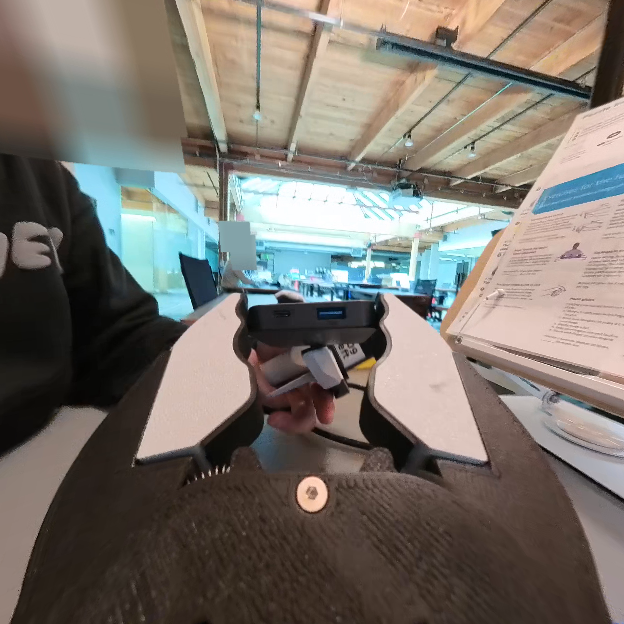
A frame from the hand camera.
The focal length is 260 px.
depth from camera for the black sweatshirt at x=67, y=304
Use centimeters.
About 30.1 centimeters.
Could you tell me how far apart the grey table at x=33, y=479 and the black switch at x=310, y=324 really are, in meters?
Around 0.287 meters, point to point.
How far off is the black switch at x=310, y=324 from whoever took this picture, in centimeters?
Depth: 11.6 centimeters.
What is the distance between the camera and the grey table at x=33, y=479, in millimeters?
It's roughly 218 millimeters from the lens.
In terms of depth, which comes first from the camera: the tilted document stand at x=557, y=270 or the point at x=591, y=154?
The tilted document stand at x=557, y=270 sits closer.
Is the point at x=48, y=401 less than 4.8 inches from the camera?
No
